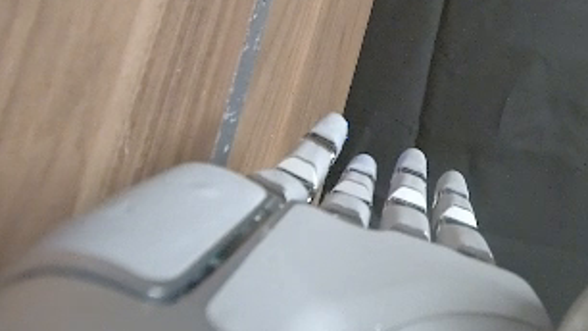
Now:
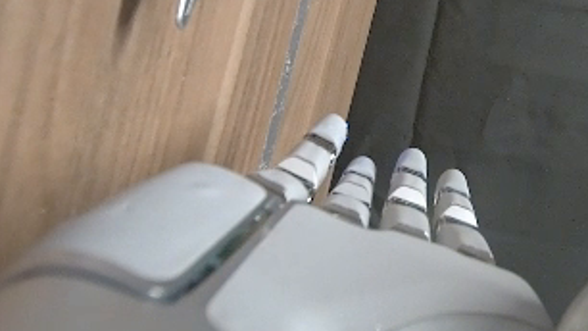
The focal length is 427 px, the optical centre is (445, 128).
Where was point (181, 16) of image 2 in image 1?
out of view
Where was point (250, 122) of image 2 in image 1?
[208, 45]
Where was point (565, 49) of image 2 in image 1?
out of view
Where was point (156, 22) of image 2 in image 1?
out of view
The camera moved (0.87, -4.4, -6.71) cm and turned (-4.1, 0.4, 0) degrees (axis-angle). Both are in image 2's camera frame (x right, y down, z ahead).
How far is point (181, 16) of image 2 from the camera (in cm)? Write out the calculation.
Same point in image 1: out of view, so can't triangulate
Depth ≈ 13.2 cm
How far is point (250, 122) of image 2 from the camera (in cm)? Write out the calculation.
Same point in image 1: (208, 45)
Lens distortion: small, but non-square pixels can throw off triangulation
Depth ≈ 25.4 cm
